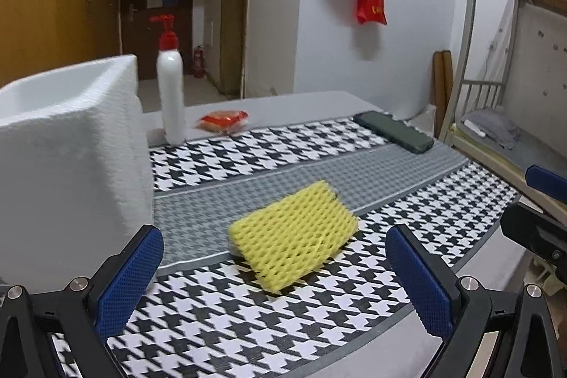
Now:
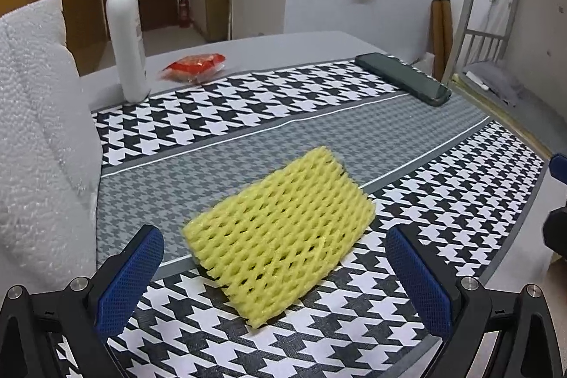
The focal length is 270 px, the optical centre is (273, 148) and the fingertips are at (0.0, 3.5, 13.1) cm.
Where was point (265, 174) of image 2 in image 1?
[281, 199]
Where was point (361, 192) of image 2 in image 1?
[349, 212]
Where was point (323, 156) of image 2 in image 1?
[322, 187]
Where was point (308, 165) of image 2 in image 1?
[312, 192]
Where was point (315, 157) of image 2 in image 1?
[317, 187]
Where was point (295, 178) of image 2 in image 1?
[303, 200]
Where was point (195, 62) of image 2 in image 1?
[224, 117]
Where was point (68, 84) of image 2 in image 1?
[140, 126]
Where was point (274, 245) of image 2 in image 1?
[287, 240]
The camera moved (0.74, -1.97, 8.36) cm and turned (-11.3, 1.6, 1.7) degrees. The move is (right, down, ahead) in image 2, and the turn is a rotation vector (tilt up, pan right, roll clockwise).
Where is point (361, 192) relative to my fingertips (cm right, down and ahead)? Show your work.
Match in image 1: (349, 212)
Lens distortion: small
Without the rotation = (349, 212) rotated by (11.3, -1.6, -1.7) degrees = (340, 155)
Disparity in y = 155 - 192 = -37 px
Pixels from centre = 155 - 148 = 7 px
Depth = (focal length * move down - pixels from centre * move ahead) / disparity = (270 * (-1.97) - 7 * 8.36) / (-37) = (-531.9 - 58.52) / (-37) = -590.42 / (-37) = 16.0 cm
Right of the camera ~ 5.4 cm
Down from the camera ~ 2.7 cm
From the fingertips = (right, down, depth) - fingertips = (5.4, 2.7, 16.0) - (0.0, 3.5, 13.1) = (5.4, -0.8, 2.9) cm
Would the fingertips close on that exact spot? no
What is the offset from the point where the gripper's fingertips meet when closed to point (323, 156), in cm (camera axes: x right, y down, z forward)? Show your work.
Match in image 1: (322, 187)
Lens distortion: small
Without the rotation = (322, 187) rotated by (11.3, -1.6, -1.7) degrees = (314, 132)
Disparity in y = 132 - 156 = -24 px
Pixels from centre = 132 - 148 = -16 px
Depth = (focal length * move down - pixels from centre * move ahead) / disparity = (270 * (-1.97) - (-16) * 8.36) / (-24) = (-531.9 - (-133.76)) / (-24) = -398.14 / (-24) = 16.6 cm
Right of the camera = (x - centre x) * depth / focal length = (323 - 273) * 16.6 / 270 = 3.1 cm
Down from the camera = (y - centre y) * depth / focal length = (156 - 148) * 16.6 / 270 = 0.5 cm
From the fingertips = (right, down, depth) - fingertips = (3.1, 0.5, 16.6) - (0.0, 3.5, 13.1) = (3.1, -3.0, 3.5) cm
Would the fingertips close on that exact spot? no
